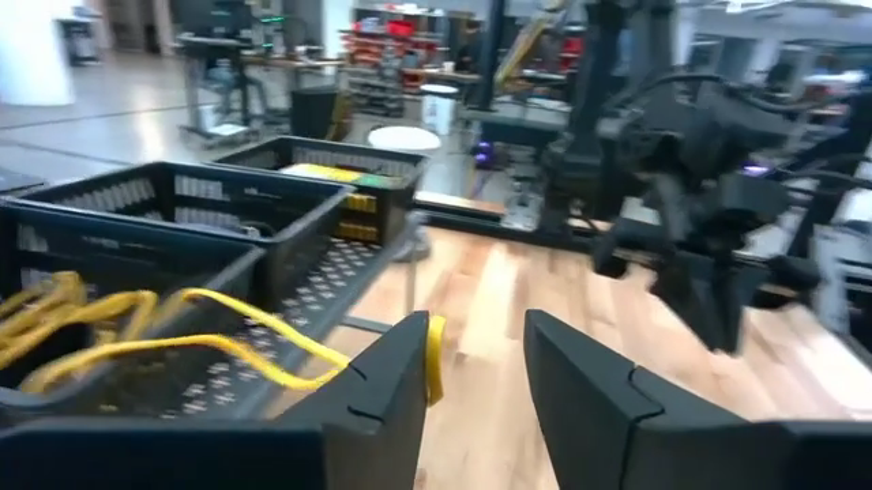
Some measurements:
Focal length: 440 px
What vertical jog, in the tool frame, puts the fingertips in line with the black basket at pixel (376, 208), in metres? Move 0.027 m down.
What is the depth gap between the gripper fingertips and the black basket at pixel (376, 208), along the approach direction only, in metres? 0.216 m along the approach axis.
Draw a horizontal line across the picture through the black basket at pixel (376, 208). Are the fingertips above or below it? In the picture, the fingertips are below the black basket at pixel (376, 208).
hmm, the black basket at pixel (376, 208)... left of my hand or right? Left, I think.
